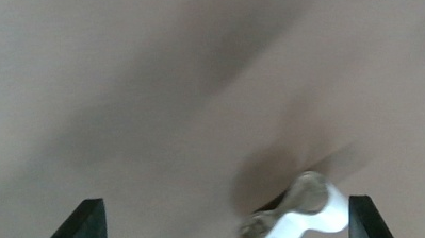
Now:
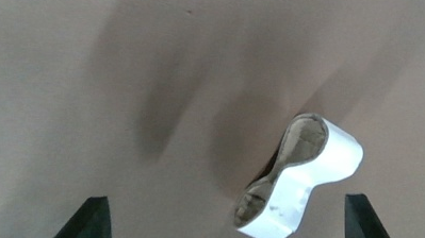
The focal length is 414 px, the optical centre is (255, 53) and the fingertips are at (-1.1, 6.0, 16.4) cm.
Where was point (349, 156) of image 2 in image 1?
[341, 216]
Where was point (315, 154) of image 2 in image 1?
[313, 211]
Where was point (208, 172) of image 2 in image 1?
[226, 194]
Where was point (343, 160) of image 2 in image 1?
[336, 218]
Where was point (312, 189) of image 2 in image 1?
[305, 231]
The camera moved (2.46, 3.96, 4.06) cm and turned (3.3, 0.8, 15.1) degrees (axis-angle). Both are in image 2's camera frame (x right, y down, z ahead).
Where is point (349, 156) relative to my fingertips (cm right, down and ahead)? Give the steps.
Match in image 1: (341, 216)
Lens distortion: small
Without the rotation = (341, 216) rotated by (-3.3, -0.8, -15.1) degrees = (380, 215)
Disparity in y = 215 - 156 = 59 px
Pixels from centre = 215 - 53 = 162 px
Depth = (focal length * move down - pixels from centre * move ahead) / disparity = (414 * 3.96 - 162 * 4.06) / 59 = (1639.44 - 657.72) / 59 = 981.72 / 59 = 16.6 cm
Right of the camera = (x - centre x) * depth / focal length = (349 - 255) * 16.6 / 414 = 3.8 cm
Down from the camera = (y - centre y) * depth / focal length = (156 - 53) * 16.6 / 414 = 4.1 cm
Offset = (right, down, depth) - fingertips = (3.8, 4.1, 16.6) - (-1.1, 6.0, 16.4) = (4.9, -1.9, 0.2) cm
Would the fingertips close on that exact spot? maybe
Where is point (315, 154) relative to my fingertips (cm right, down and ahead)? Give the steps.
Match in image 1: (313, 211)
Lens distortion: small
Without the rotation = (313, 211) rotated by (-3.3, -0.8, -15.1) degrees = (352, 218)
Disparity in y = 218 - 154 = 64 px
Pixels from centre = 218 - 53 = 165 px
Depth = (focal length * move down - pixels from centre * move ahead) / disparity = (414 * 3.96 - 165 * 4.06) / 64 = (1639.44 - 669.9) / 64 = 969.54 / 64 = 15.1 cm
Right of the camera = (x - centre x) * depth / focal length = (315 - 255) * 15.1 / 414 = 2.2 cm
Down from the camera = (y - centre y) * depth / focal length = (154 - 53) * 15.1 / 414 = 3.7 cm
Offset = (right, down, depth) - fingertips = (2.2, 3.7, 15.1) - (-1.1, 6.0, 16.4) = (3.3, -2.3, -1.3) cm
Would the fingertips close on that exact spot? no
